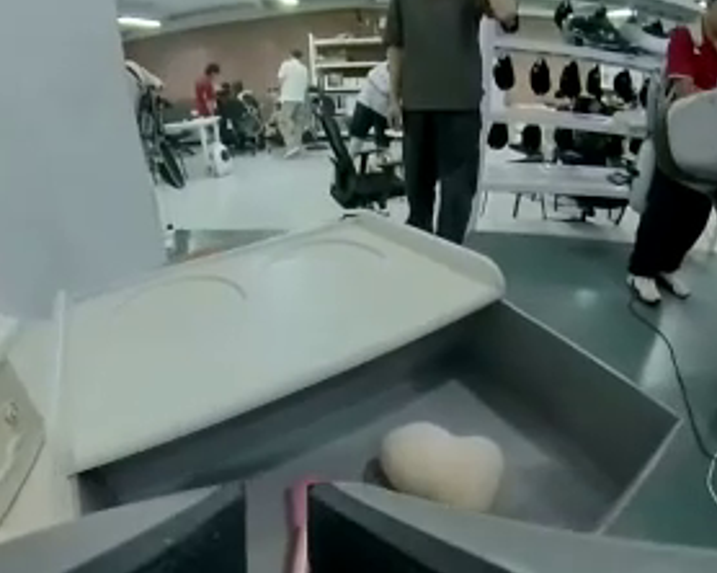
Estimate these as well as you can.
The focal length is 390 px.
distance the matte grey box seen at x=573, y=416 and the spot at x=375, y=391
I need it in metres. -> I get 0.110 m.
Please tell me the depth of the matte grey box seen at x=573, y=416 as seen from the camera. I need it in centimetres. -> The depth is 19.9 cm.
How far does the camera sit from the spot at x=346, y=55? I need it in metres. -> Roughly 4.323 m from the viewpoint.
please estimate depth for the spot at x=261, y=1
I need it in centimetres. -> About 400.6 cm.
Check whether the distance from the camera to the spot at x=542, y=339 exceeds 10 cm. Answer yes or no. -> yes
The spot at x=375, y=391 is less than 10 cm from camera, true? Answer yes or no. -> no
